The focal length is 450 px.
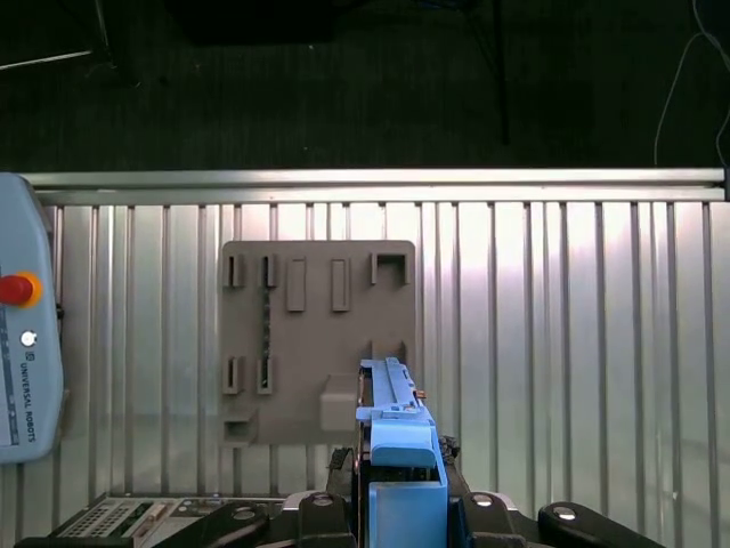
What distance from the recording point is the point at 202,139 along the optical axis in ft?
4.272

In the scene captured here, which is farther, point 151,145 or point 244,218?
point 151,145

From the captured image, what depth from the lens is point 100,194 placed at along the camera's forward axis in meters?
0.494

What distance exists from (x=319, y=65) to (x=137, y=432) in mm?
1152

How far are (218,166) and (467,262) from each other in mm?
1012

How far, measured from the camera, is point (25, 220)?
0.452 meters

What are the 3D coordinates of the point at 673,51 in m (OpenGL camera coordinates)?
(0.922, 0.678, -1.328)

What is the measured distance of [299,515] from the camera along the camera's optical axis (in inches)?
4.09

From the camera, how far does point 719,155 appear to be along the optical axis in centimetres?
131.6

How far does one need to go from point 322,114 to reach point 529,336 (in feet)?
3.354

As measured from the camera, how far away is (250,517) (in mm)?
99

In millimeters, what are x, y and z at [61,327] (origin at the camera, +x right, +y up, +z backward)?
(-330, -51, -489)

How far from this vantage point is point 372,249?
0.482 metres

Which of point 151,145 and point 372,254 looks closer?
point 372,254

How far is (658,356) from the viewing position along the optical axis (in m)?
0.491

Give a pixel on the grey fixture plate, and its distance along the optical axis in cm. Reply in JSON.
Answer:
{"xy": [317, 331], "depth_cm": 48.0}

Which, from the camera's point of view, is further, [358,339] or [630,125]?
[630,125]

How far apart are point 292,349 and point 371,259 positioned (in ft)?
0.415
